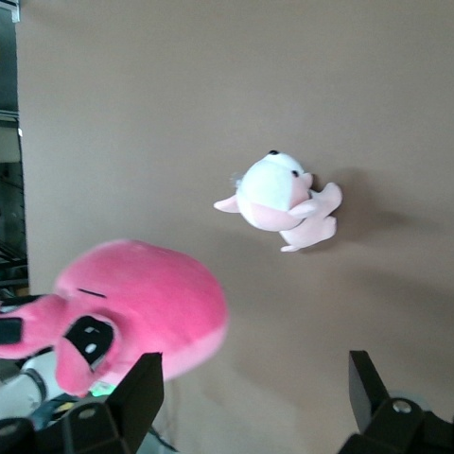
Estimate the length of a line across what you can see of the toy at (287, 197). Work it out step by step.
True size ≈ 10.1 cm
Opposite edges: (267, 230), (304, 172)
Size in pixels = √((304 − 267)² + (230 − 172)²) = 69 px
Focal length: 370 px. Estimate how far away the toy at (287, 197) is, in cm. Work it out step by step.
Depth = focal length × true size ÷ size in pixels = 370 × 10.1 ÷ 69 = 54.2 cm
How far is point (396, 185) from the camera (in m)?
0.550
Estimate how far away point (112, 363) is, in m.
0.259
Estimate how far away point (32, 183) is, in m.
1.325
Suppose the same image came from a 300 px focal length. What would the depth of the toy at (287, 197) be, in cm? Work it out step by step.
Depth = focal length × true size ÷ size in pixels = 300 × 10.1 ÷ 69 = 43.9 cm
